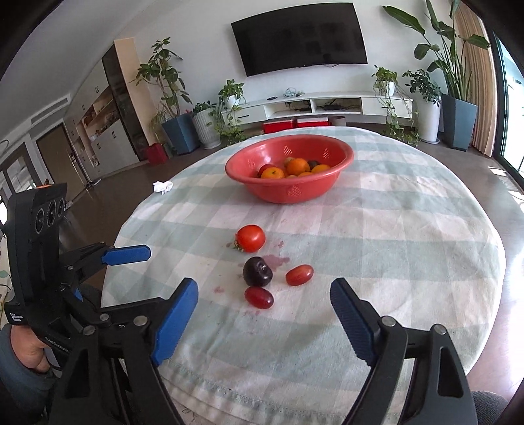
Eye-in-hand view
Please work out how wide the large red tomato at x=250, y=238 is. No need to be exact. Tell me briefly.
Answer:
About 32 millimeters, judging by the image.
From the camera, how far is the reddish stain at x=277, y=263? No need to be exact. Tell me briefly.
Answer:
About 214 millimeters from the camera.
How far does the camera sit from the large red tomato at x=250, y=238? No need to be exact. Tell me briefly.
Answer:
Looks like 220 millimeters.
